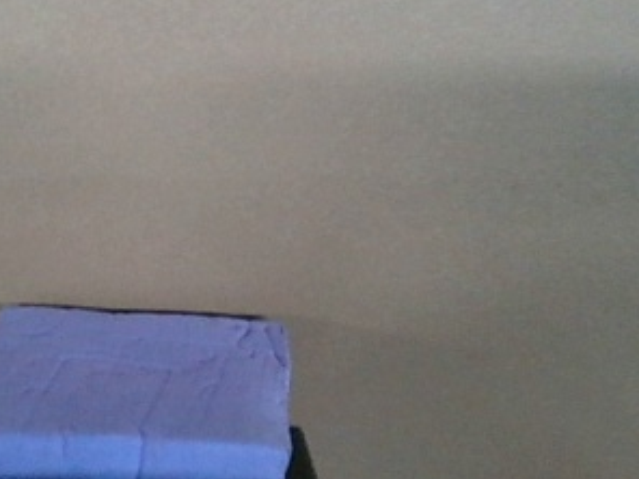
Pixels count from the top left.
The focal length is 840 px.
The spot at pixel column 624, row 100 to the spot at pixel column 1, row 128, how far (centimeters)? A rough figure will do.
13 cm

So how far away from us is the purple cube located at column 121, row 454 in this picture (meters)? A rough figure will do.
0.13 m

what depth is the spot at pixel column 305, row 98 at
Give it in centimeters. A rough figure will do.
18 cm

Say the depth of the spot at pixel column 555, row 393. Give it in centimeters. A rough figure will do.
21 cm

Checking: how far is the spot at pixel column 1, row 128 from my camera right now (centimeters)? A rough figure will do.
17 cm

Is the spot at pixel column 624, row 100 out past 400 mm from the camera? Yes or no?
No

